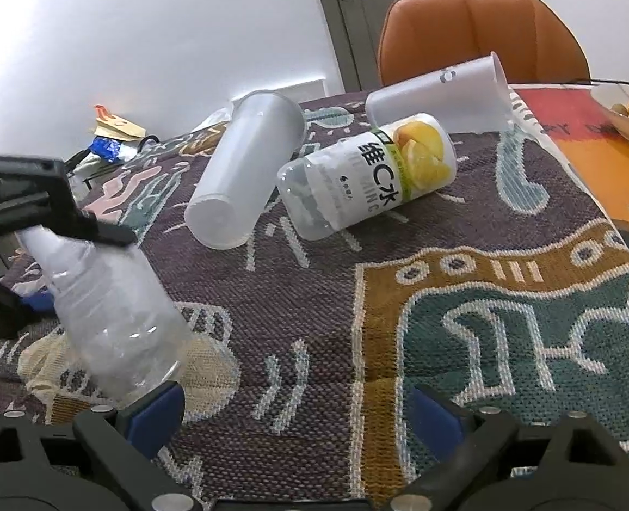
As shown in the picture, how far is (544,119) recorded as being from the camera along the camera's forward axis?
1.431 ft

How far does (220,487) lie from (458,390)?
0.122 meters

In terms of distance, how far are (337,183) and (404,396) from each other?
0.151 metres

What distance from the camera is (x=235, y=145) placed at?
356 mm

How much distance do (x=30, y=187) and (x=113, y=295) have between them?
0.251 ft

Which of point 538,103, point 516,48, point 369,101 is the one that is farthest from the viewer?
point 516,48

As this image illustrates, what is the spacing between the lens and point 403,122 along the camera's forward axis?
292mm

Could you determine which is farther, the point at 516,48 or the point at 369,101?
the point at 516,48

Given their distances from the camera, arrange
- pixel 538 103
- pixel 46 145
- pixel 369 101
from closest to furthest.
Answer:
pixel 369 101 → pixel 538 103 → pixel 46 145

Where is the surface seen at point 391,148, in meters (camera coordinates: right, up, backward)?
(0.055, 0.077, -0.279)

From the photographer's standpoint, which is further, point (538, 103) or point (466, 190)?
point (538, 103)

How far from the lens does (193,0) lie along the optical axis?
1.555 meters

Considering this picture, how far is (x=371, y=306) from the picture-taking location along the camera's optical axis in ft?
0.767

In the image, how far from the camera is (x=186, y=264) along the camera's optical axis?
0.332m

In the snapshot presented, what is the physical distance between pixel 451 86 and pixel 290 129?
0.170 metres

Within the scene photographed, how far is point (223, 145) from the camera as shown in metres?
0.370

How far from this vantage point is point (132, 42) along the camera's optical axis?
5.522 ft

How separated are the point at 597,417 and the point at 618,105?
0.431 meters

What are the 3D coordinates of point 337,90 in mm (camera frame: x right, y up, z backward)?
(113, 771, -1782)

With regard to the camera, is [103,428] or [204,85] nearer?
[103,428]

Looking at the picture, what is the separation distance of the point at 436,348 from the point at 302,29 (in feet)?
5.832

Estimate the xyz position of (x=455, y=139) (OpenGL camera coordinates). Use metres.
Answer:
(0.145, 0.121, -0.391)

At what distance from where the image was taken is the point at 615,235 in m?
0.202
